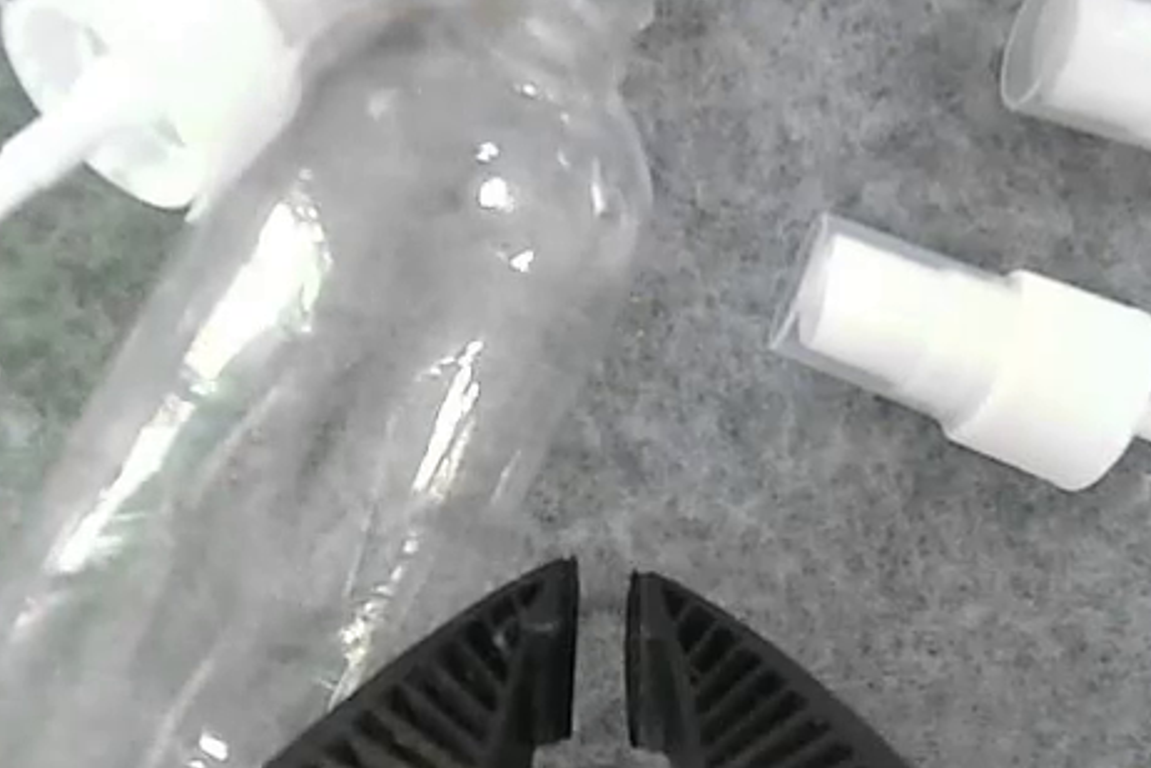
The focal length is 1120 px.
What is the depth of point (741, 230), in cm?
14.6
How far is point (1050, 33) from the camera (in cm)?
14.1
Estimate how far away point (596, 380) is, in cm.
14.2
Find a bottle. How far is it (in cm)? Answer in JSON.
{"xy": [330, 402], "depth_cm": 12.7}
